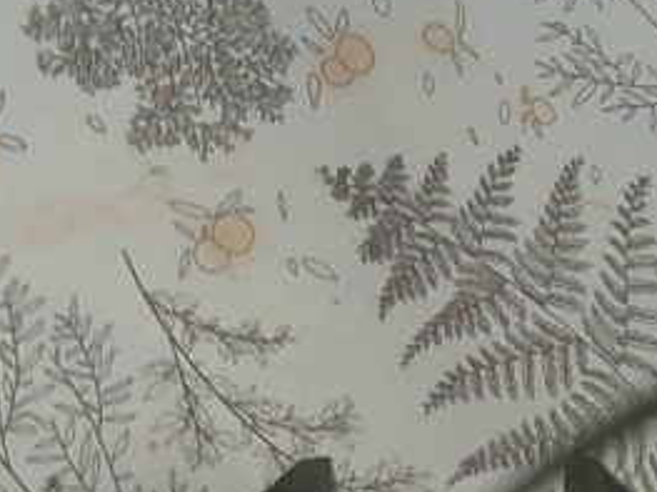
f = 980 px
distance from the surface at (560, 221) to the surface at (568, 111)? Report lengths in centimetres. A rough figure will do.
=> 3 centimetres.
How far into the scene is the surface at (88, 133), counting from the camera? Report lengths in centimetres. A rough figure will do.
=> 24 centimetres.
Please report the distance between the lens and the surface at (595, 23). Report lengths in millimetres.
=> 280 millimetres.
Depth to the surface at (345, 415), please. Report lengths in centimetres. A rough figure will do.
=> 23 centimetres.
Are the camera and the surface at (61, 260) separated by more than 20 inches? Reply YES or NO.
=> NO.
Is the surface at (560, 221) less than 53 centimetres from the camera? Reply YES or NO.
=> YES.
